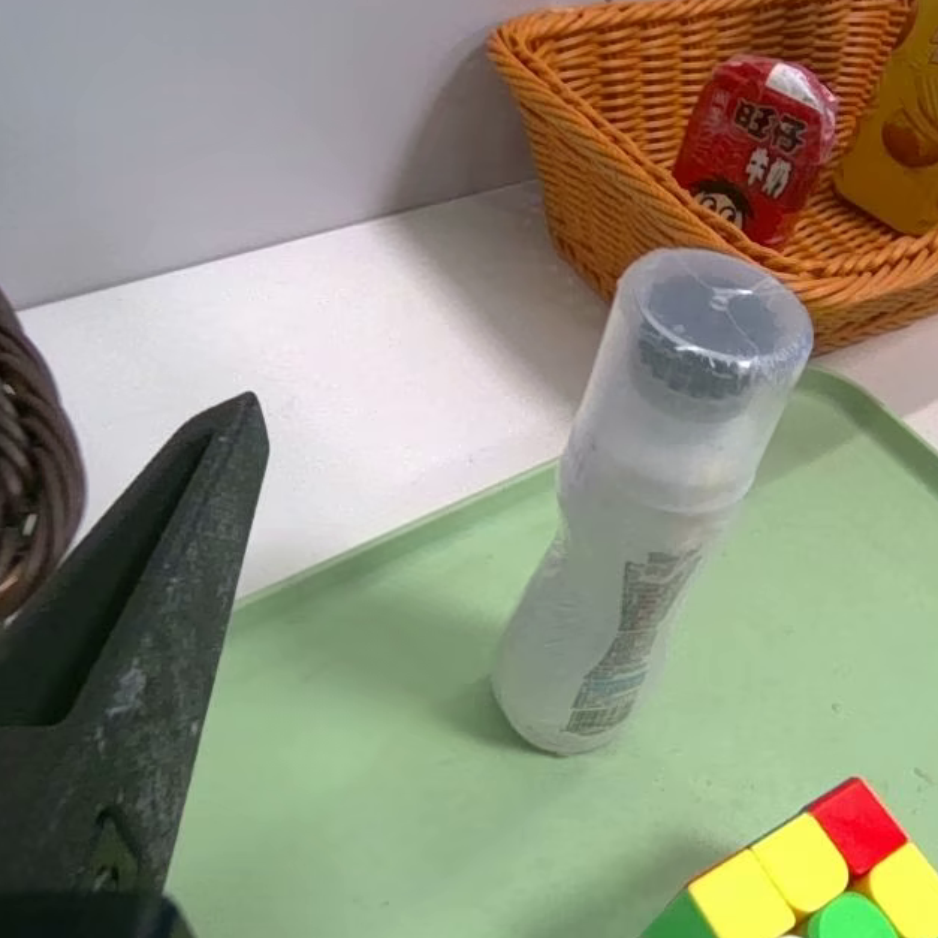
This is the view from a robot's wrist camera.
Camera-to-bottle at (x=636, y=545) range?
20.4 centimeters
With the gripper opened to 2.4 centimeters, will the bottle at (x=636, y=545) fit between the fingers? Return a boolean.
false
